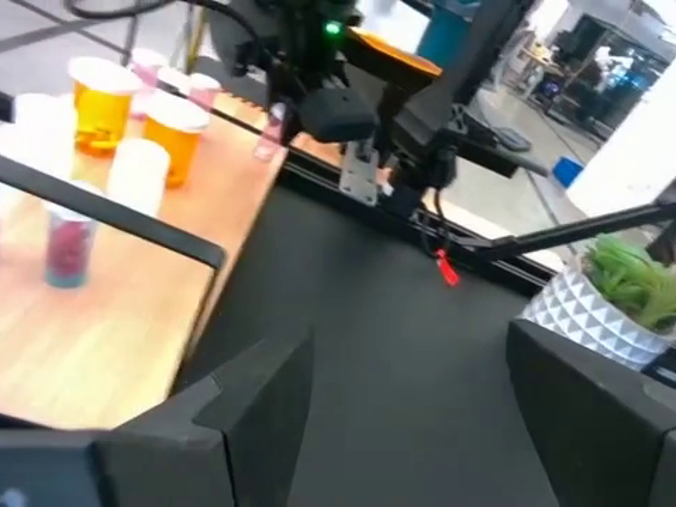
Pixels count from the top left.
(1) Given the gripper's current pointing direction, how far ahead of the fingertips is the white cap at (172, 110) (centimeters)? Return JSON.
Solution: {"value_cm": 27.8}
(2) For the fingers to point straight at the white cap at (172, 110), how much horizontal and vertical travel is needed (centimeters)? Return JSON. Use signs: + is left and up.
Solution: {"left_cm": 16.8, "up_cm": 4.2}
